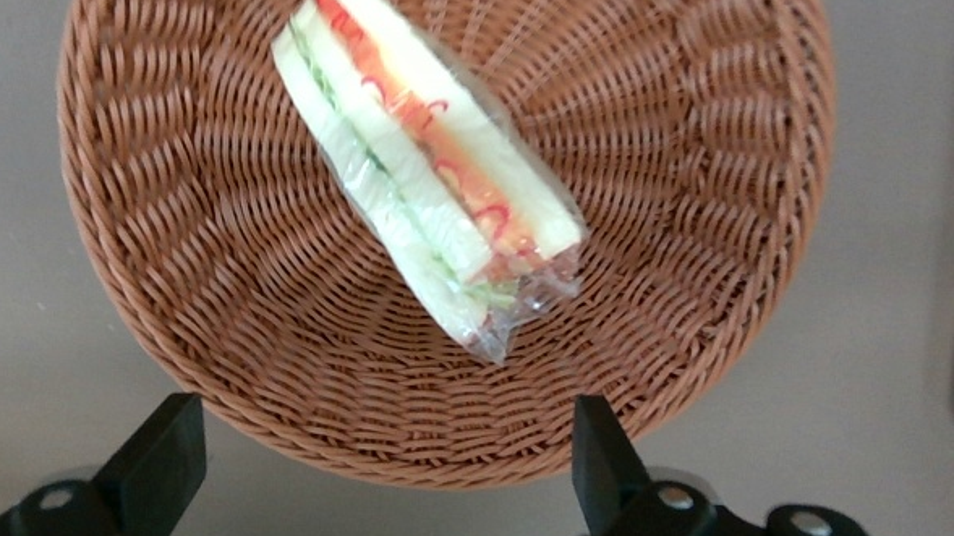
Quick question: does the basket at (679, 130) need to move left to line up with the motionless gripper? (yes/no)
yes
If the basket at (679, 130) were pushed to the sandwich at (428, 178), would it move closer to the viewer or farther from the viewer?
closer
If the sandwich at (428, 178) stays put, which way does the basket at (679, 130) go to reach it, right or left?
left
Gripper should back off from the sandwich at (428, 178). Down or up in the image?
down
